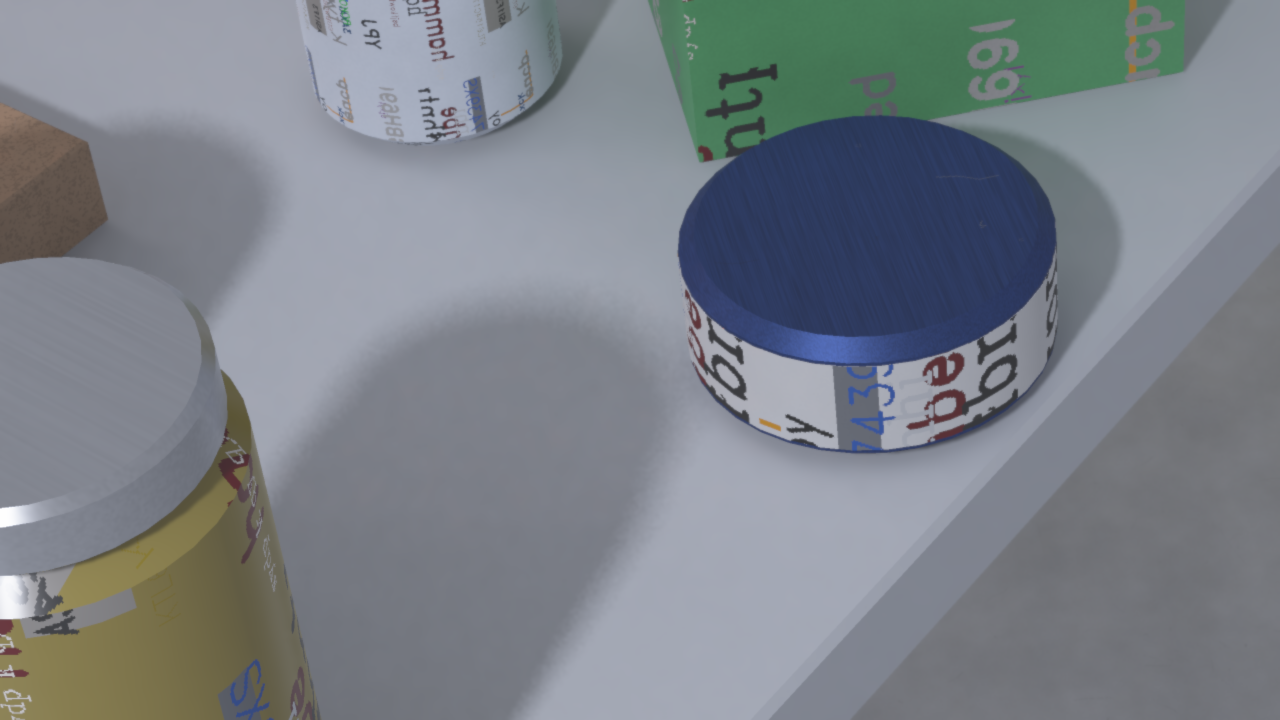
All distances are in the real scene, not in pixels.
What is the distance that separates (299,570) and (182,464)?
7.36 inches

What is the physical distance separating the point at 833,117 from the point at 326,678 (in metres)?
0.20

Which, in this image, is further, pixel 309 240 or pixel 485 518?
pixel 309 240

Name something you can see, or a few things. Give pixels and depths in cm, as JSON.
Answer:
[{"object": "can", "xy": [869, 284], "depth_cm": 71.1}]

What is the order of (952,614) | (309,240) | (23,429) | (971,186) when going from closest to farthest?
(23,429)
(971,186)
(309,240)
(952,614)

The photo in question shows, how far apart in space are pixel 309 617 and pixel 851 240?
146 millimetres

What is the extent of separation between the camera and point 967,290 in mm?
707

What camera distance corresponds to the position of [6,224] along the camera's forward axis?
779mm

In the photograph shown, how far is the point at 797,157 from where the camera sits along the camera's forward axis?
0.75m

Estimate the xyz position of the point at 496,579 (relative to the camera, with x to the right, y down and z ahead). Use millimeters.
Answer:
(-31, 48, 704)

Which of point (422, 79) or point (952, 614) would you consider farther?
point (952, 614)

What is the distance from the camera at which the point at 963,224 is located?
72.3cm

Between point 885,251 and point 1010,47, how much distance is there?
101 mm

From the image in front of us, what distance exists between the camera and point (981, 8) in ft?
2.58

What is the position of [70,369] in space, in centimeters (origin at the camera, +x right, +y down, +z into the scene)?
(-9.4, 0.2, 53.7)

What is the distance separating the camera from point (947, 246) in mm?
718

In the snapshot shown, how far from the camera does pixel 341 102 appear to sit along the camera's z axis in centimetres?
81.3

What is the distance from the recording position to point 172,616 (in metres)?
0.54
